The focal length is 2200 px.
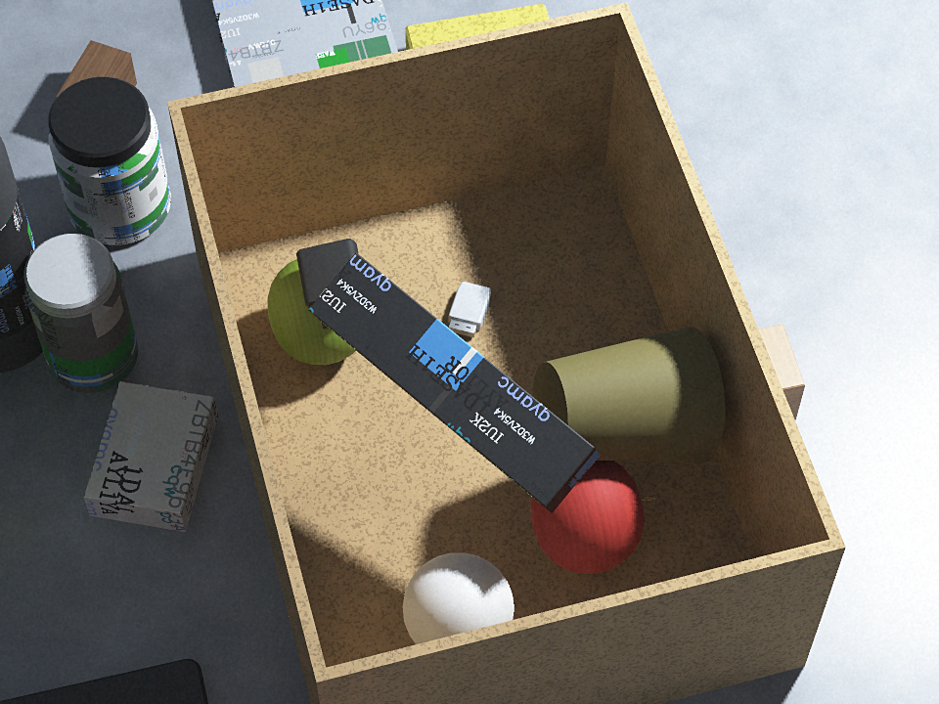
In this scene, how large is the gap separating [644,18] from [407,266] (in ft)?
0.914

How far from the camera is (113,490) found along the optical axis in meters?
1.388

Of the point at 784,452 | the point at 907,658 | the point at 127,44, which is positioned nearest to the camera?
the point at 784,452

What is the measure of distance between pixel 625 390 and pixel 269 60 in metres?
0.414

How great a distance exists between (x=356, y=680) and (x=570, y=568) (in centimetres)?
21.5

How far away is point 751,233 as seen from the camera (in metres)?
1.521

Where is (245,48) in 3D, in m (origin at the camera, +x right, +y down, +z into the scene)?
(-0.160, -0.217, 1.571)

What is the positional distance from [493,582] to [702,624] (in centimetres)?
13.0

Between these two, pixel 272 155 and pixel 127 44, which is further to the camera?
pixel 127 44

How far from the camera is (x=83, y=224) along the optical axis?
149.6cm

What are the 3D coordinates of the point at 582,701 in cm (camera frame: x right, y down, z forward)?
(6.7, 20.8, 130.4)

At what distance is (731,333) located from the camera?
1318 mm

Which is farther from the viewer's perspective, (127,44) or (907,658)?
(127,44)

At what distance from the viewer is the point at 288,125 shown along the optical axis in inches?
55.46

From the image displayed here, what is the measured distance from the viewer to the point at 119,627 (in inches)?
53.93

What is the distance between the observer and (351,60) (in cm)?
156.6

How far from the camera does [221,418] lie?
1.446 metres
